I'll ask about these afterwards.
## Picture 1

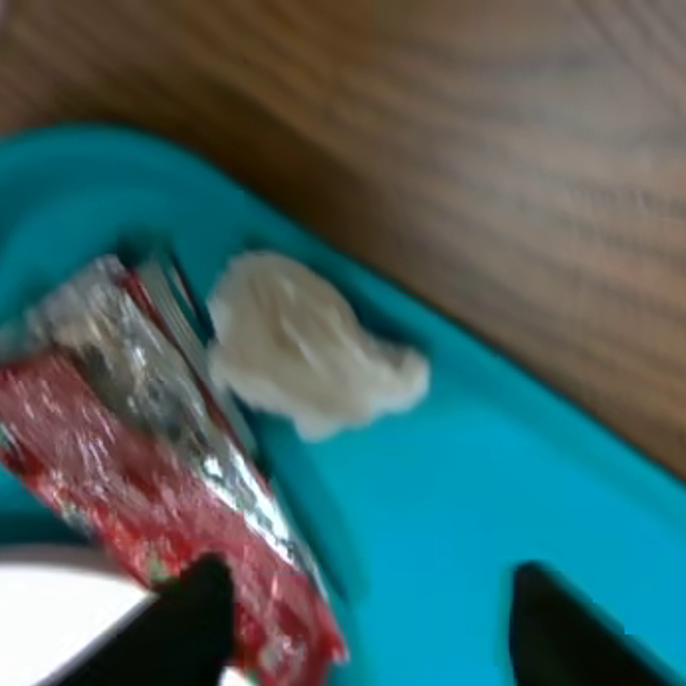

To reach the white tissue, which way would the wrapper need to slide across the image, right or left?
Right

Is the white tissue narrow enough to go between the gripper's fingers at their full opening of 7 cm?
Yes

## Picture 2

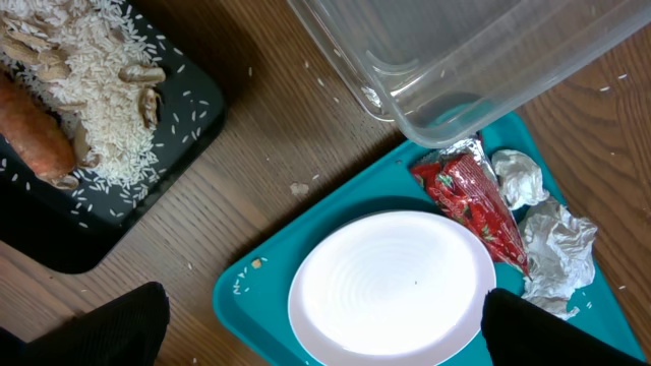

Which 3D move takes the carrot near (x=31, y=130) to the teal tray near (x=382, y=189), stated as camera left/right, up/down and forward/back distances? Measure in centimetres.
23.7 cm right, then 3.9 cm down, then 6.3 cm forward

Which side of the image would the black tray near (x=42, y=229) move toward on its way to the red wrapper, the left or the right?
Right

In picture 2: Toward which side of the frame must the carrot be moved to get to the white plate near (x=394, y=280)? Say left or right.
Right

